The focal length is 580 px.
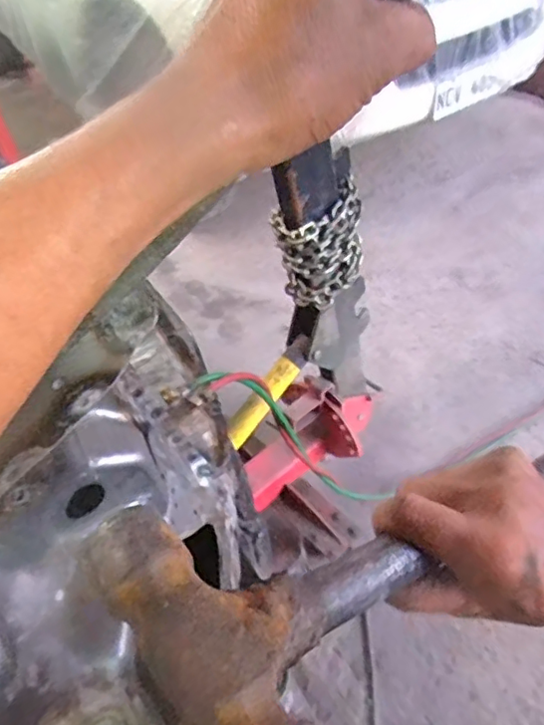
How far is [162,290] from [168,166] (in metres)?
2.067

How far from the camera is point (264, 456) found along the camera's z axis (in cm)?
149.3

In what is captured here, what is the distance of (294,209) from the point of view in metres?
1.103

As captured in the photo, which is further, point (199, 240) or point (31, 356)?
point (199, 240)

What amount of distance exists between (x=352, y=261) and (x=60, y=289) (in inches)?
45.25

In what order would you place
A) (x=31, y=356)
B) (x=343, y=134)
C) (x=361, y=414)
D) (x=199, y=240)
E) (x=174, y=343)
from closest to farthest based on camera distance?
(x=31, y=356), (x=174, y=343), (x=361, y=414), (x=343, y=134), (x=199, y=240)

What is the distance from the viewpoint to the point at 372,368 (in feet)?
6.380

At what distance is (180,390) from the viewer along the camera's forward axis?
84.8 cm

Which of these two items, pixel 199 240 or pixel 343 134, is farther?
pixel 199 240

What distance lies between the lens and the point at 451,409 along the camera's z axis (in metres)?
1.794

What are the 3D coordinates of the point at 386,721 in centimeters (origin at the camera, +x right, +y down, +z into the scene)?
(24.4, 76.7, 124.0)

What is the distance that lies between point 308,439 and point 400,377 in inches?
22.36

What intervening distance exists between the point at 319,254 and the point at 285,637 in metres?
1.014

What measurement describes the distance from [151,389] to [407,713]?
96.3 cm

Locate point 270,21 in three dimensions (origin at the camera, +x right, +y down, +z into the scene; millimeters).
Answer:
(0, -111, 188)

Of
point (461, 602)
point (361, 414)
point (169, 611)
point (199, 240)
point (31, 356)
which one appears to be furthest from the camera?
point (199, 240)

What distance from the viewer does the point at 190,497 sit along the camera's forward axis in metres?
0.631

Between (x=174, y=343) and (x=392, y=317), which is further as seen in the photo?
(x=392, y=317)

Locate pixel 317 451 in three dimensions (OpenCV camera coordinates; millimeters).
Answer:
(117, 229, 1493)

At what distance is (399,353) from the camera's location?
194.9cm

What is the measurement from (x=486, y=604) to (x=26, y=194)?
27.2 centimetres

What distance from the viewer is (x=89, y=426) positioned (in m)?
0.471

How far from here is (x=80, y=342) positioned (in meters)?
0.385
